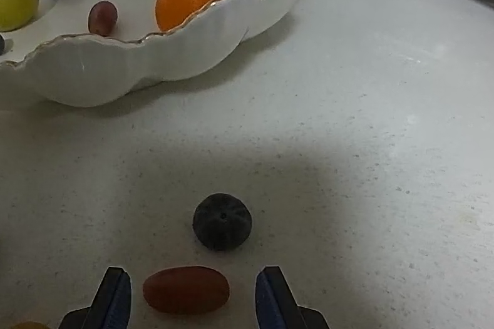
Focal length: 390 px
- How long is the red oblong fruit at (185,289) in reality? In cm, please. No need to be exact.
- 3 centimeters
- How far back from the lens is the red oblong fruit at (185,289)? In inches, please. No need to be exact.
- 5 inches
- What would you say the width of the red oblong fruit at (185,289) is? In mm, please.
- 17 millimeters
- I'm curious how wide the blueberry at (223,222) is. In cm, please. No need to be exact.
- 2 centimeters
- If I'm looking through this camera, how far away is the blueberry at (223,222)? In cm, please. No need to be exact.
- 14 centimeters
